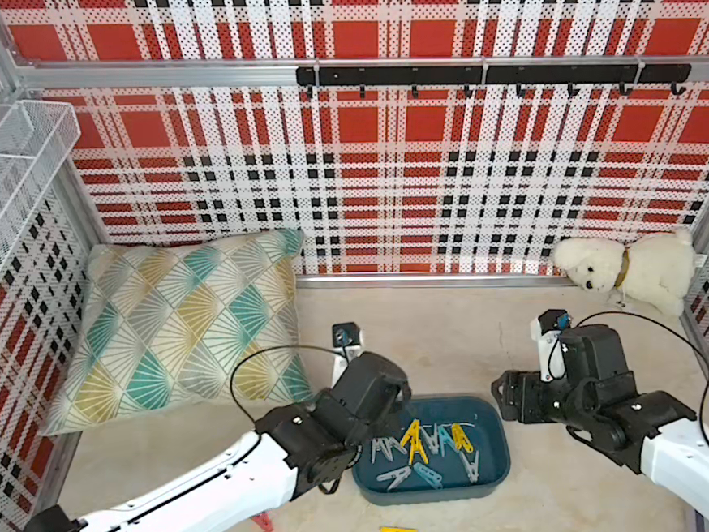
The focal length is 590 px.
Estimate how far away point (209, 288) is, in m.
1.000
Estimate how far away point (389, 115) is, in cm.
100.6
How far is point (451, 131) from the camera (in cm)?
103.4
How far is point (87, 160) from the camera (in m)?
1.063
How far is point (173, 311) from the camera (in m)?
0.961
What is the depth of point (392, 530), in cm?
90.1
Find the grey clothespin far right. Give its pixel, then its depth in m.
(474, 468), 0.953 m
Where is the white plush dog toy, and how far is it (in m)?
(659, 270), 1.158 m
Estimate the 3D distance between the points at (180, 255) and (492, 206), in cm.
59.9
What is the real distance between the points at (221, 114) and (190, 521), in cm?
74.7
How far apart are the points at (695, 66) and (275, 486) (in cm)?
87.9
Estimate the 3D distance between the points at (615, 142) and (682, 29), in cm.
20.1
